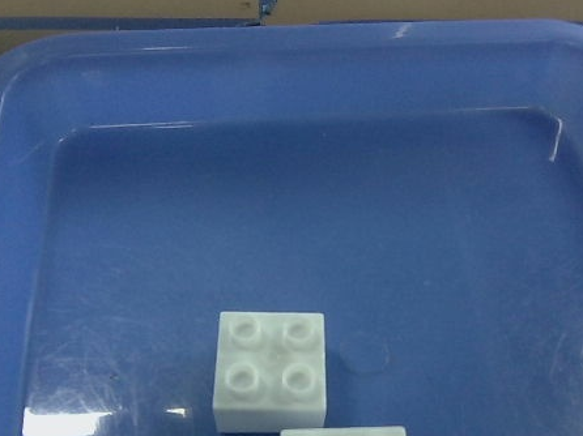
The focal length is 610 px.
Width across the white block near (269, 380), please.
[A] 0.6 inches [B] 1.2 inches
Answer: B
